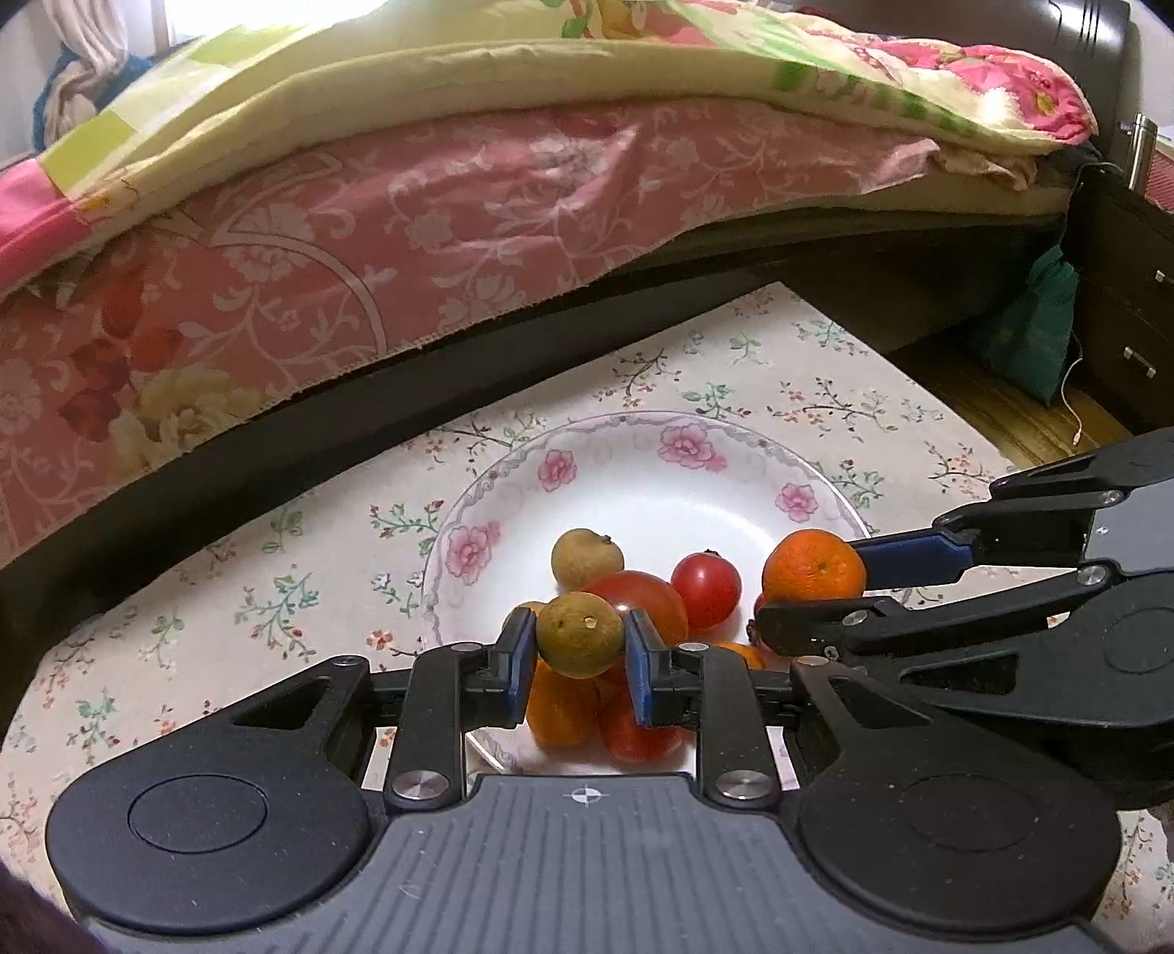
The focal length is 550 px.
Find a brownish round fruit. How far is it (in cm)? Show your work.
Position in the image: (578, 635)
Opposite edges: (580, 592), (580, 679)
Apparent span = 679 - 592 = 87 px
Physical span: about 2.5 cm
Distance = focal length * physical span / apparent span = 550 * 2.5 / 87 = 15.8 cm
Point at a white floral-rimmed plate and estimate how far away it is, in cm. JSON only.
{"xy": [558, 470], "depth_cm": 25.2}
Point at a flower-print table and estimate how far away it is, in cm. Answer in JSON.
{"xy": [844, 397], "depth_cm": 31.7}
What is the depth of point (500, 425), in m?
0.30
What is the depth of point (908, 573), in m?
0.16
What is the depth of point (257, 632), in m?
0.22
